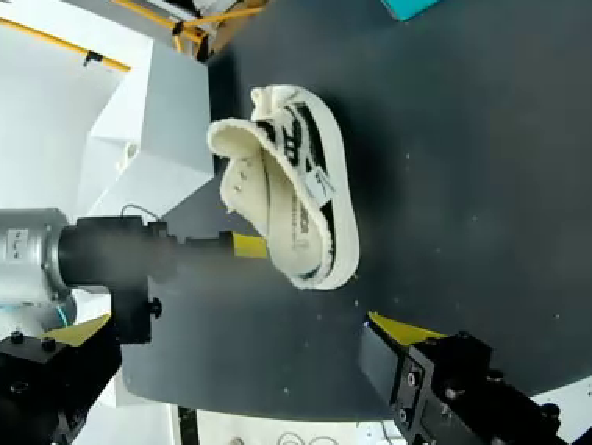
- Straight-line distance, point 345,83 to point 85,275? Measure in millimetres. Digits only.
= 363
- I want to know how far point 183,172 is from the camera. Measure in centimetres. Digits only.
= 50.8
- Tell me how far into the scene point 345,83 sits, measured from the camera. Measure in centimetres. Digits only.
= 38.9
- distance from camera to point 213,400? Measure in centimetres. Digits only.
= 43.1
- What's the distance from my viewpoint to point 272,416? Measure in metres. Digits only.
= 0.359
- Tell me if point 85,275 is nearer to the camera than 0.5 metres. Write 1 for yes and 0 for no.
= 1
